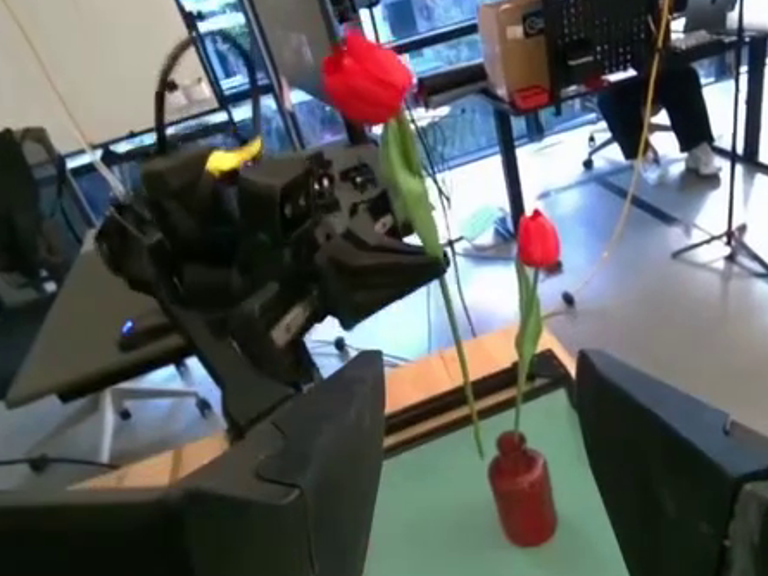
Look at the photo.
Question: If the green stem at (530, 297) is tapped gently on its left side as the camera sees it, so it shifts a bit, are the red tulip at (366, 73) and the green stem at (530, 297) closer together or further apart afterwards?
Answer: further apart

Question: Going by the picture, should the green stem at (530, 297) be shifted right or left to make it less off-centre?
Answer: left

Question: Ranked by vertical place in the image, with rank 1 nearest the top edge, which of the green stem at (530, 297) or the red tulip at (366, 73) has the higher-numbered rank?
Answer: the green stem

